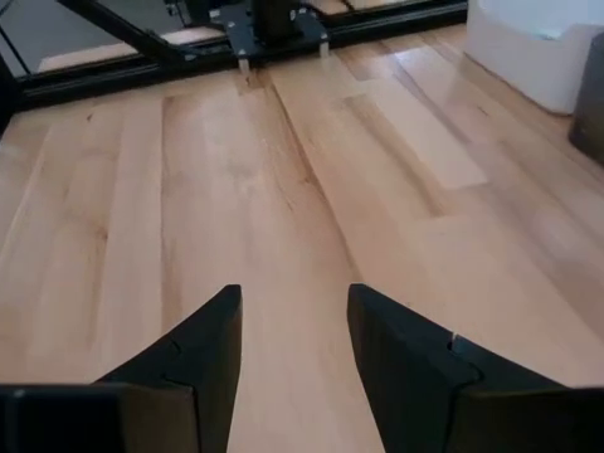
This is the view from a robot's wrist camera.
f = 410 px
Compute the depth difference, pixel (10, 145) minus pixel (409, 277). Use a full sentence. The distance from the camera to pixel (10, 145) minus the distance to pixel (409, 277) comes out to 154 millimeters.
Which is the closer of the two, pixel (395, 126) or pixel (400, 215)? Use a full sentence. When pixel (395, 126) and pixel (400, 215) are compared by distance to the camera, the closer is pixel (400, 215).
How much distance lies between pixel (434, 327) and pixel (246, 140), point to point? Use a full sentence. Pixel (434, 327) and pixel (246, 140) are 355 millimeters apart.
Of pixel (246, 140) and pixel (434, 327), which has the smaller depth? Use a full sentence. Of pixel (246, 140) and pixel (434, 327), nearest the camera position is pixel (434, 327).
